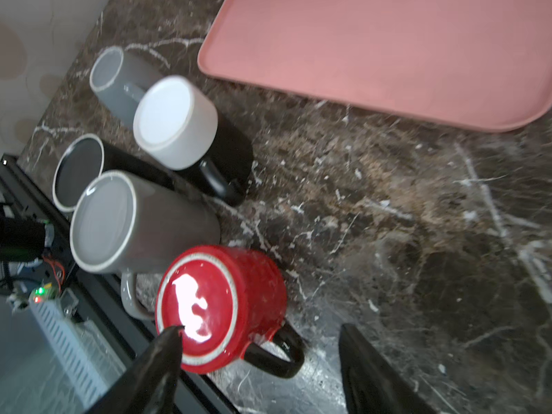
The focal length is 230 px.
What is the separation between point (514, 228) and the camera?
0.190 metres

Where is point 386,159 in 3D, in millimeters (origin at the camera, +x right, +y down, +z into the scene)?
(104, -42, 230)

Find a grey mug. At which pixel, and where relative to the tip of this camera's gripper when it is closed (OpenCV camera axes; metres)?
(129, 221), offset (-0.100, -0.039, 0.069)

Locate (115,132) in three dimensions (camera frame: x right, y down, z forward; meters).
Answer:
(-0.274, -0.119, 0.373)

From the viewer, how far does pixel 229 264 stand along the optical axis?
0.538ft

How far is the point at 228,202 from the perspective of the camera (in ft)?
0.717

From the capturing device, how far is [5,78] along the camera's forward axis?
43.6 centimetres

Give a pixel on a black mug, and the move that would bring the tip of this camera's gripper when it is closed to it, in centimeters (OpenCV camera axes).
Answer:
(79, 171), offset (-19.9, -8.4, 13.3)

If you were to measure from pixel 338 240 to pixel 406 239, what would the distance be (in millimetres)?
56

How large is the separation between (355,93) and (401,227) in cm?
13.8

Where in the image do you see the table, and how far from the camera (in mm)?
[431, 233], 205 mm

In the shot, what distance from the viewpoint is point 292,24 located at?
30.0cm

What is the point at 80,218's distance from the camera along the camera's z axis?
181 millimetres

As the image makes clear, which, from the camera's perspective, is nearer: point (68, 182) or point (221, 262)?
point (221, 262)

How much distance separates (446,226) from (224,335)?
193 millimetres

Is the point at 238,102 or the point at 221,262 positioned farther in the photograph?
the point at 238,102

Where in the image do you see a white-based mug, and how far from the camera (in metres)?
(175, 121), 0.188 metres

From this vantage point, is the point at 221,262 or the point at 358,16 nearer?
the point at 221,262

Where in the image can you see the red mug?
(215, 307)

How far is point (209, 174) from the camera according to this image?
21.4 cm

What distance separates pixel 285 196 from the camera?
0.827 ft

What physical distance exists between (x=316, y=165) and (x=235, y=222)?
10.8cm
